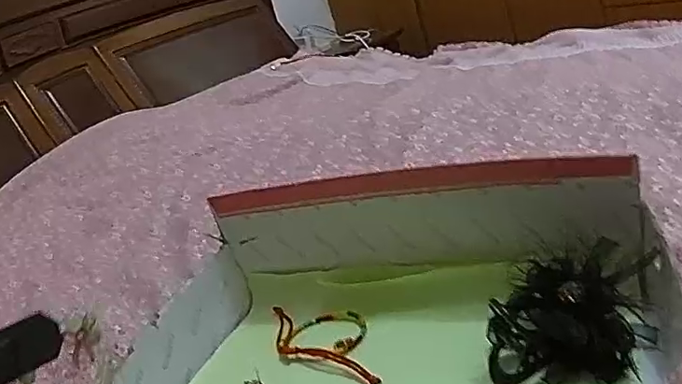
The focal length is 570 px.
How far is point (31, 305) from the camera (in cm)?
47.7
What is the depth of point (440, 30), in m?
2.20
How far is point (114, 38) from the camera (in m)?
1.21
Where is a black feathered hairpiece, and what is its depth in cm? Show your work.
Pixel: (562, 325)
Edge pixels: (491, 317), (641, 311)
Span in pixels = sqrt((641 - 491)^2 + (317 - 311)^2) = 150 px
Physical span: about 7.3 cm
Depth = focal length * physical span / span in pixels = 570 * 7.3 / 150 = 27.7 cm
